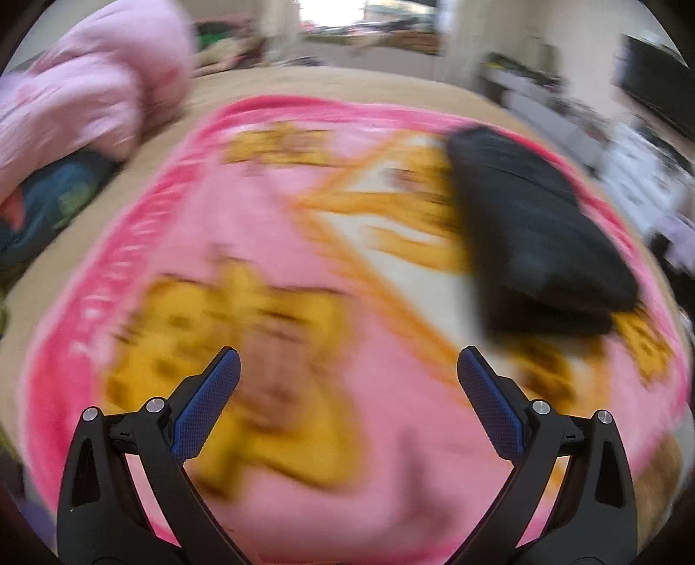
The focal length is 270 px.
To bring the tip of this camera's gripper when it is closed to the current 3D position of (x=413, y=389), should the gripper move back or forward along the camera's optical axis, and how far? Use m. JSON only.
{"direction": "forward", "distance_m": 0.040}

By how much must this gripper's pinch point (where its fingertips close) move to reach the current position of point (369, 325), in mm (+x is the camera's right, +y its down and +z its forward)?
(18, 2, 74)

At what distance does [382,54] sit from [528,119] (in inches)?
59.67

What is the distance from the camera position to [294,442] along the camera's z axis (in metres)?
0.141

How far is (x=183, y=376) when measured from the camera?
15.6 centimetres

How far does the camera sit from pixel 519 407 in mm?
65

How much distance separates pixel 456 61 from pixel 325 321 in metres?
2.923

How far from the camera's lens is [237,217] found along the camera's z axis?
276mm

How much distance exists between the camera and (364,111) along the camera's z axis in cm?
56.8

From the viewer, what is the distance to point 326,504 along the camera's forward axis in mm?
116

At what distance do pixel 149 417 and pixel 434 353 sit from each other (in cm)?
18.5

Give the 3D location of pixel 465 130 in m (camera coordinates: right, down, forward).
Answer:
(0.172, -0.215, 0.319)

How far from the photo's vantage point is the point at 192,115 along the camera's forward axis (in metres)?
0.597

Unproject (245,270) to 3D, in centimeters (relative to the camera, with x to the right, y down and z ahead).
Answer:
(-9.0, -0.7, 22.6)

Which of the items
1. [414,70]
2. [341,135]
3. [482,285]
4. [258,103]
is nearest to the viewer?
[482,285]

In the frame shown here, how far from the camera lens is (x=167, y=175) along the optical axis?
34.6 centimetres

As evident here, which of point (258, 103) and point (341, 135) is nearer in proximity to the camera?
point (341, 135)

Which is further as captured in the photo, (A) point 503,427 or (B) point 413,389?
(B) point 413,389

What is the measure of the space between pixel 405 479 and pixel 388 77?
155.0cm

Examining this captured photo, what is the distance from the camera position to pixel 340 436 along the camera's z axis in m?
0.147

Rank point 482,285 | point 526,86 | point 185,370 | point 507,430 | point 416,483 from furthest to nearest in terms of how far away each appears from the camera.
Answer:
point 526,86 → point 482,285 → point 185,370 → point 416,483 → point 507,430

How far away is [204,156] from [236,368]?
418 mm

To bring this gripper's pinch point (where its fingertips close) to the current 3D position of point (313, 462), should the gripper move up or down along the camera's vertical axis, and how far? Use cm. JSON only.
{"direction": "down", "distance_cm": 7.6}

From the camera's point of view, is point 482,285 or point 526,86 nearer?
point 482,285

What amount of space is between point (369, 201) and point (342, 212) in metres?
0.041

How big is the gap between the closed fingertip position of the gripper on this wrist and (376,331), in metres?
0.074

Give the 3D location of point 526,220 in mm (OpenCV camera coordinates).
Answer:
(153, -50, 188)
